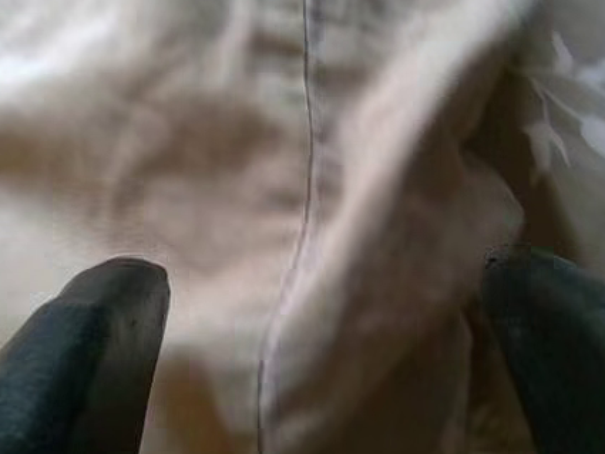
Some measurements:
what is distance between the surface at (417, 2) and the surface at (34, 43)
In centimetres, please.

Approx. 10cm

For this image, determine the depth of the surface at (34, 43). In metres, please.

Approx. 0.14m

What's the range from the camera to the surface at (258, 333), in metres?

Approx. 0.12m

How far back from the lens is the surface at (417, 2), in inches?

Approx. 6in

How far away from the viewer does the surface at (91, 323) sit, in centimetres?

Approx. 7cm

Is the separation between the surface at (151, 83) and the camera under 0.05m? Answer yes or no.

No

